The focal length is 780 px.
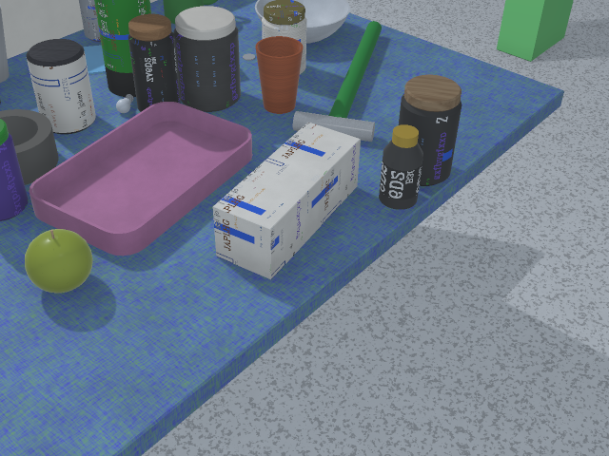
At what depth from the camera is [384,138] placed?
3.529ft

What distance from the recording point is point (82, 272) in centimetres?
80.7

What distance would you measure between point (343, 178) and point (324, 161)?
47 mm

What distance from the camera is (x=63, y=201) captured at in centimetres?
94.7

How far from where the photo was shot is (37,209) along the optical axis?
0.913m

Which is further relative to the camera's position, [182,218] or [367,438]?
[367,438]

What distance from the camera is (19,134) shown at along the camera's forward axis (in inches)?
40.57

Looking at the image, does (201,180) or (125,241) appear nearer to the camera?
(125,241)

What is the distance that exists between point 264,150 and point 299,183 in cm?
19.4

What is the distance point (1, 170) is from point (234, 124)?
30.3cm

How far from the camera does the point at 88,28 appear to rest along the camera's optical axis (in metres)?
1.270

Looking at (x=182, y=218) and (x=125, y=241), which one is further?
(x=182, y=218)

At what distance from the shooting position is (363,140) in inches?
41.83

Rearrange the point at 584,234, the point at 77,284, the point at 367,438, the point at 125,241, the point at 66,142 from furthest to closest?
the point at 584,234
the point at 367,438
the point at 66,142
the point at 125,241
the point at 77,284

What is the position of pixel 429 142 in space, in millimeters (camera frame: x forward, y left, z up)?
(942, -151, 103)

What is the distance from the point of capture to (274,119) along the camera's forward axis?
3.639ft

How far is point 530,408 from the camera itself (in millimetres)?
1485

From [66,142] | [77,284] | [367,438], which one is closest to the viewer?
[77,284]

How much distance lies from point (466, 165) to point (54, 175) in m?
0.525

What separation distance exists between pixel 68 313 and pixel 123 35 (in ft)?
1.491

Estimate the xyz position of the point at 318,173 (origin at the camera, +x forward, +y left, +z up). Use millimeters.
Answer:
(883, -16, 62)

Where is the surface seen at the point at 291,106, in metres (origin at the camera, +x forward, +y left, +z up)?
(1.122, 0.019, 0.175)

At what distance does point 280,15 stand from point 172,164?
11.51 inches
